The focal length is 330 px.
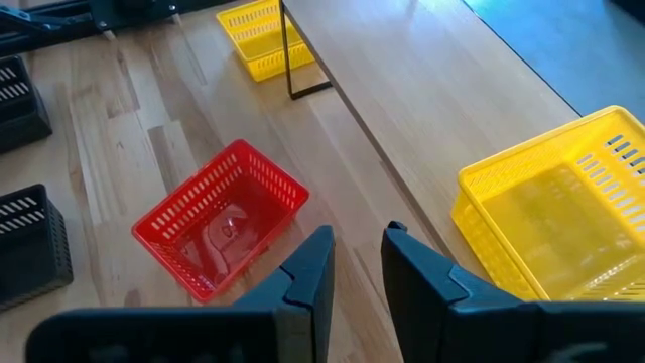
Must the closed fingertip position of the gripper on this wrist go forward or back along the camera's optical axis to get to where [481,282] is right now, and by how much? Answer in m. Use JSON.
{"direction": "back", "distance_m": 0.041}

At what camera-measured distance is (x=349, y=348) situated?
0.34 m

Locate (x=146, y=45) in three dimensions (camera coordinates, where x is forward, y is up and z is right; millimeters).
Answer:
(523, 221, -295)

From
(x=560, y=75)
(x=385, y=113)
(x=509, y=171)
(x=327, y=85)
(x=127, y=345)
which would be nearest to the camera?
(x=127, y=345)

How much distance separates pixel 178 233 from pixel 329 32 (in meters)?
0.28

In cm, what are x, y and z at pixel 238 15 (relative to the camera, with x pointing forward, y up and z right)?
(50.4, 25.9, -14.1)

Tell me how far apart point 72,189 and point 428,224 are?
0.42m

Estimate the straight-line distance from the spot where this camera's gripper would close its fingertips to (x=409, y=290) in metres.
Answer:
0.03

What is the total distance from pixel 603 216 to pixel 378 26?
10.85 inches

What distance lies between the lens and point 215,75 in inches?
19.84

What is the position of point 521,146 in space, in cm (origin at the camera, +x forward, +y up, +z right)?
(22.3, 2.5, 13.2)

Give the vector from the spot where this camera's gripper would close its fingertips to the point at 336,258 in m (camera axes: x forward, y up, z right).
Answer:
(0.277, -0.071, -0.002)

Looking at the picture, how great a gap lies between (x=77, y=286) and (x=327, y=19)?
39.8 centimetres

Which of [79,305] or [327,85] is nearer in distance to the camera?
[79,305]

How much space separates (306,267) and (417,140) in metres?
0.24

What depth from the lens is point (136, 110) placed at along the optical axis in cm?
46.4

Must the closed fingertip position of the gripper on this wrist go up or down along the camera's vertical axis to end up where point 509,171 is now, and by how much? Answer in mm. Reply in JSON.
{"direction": "up", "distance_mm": 26}

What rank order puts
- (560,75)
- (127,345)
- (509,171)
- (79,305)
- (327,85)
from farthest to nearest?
(560,75) > (327,85) > (79,305) > (509,171) > (127,345)

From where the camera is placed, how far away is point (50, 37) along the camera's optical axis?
1.653 feet

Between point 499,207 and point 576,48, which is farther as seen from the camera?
point 576,48

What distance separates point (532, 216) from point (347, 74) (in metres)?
0.21

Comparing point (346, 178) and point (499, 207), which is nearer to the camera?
point (499, 207)

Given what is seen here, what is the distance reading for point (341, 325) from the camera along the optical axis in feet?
1.16

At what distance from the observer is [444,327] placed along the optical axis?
0.06m

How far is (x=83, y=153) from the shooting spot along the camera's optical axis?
0.43 m

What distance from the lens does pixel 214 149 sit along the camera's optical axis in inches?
17.44

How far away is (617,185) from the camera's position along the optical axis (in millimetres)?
257
